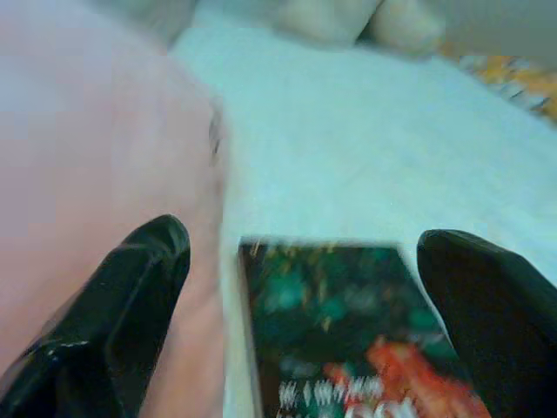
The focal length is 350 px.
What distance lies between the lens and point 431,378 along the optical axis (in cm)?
21.8

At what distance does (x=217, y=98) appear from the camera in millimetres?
535

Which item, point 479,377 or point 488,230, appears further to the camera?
point 488,230

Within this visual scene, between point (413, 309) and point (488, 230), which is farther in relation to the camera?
point (488, 230)

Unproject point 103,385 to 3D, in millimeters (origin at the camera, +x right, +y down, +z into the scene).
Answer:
(-30, 31, 61)

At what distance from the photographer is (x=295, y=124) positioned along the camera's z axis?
520 millimetres

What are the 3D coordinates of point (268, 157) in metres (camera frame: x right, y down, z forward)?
(-0.009, -0.056, 0.428)

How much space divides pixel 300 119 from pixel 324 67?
13.37 inches

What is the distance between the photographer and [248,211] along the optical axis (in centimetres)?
33.2

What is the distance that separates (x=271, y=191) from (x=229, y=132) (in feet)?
0.42

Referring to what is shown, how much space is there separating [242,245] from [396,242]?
0.15 metres

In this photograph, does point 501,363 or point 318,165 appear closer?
point 501,363

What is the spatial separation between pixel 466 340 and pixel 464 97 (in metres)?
0.90

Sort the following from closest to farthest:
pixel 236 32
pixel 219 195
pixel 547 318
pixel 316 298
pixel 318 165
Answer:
1. pixel 547 318
2. pixel 316 298
3. pixel 219 195
4. pixel 318 165
5. pixel 236 32

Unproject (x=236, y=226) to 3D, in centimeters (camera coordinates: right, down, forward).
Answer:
(-3.5, 2.0, 30.9)

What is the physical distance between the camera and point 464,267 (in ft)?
0.27

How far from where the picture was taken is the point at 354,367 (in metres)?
0.22

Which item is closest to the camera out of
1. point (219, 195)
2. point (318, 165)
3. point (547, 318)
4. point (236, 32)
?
point (547, 318)

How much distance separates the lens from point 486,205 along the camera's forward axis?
437 millimetres

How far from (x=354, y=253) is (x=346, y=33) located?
0.88 metres

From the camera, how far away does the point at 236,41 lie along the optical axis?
84.3cm

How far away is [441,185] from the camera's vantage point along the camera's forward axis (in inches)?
17.89

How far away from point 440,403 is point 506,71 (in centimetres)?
117.9
